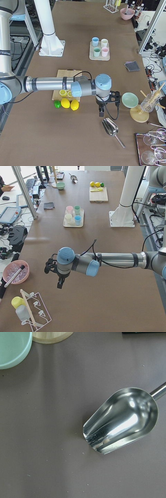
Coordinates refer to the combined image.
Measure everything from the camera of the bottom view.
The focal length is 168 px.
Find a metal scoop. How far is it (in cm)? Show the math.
Location: (123, 419)
Endpoints: (132, 387), (153, 428)
Size in the image = sqrt((153 - 132)^2 + (428 - 387)^2) = 46 px
Real size ≈ 8.5 cm
Depth = focal length * real size / size in the image = 168 * 8.5 / 46 = 31.0 cm
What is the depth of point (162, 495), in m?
0.337
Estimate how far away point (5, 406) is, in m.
0.351
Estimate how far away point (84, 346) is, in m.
0.361
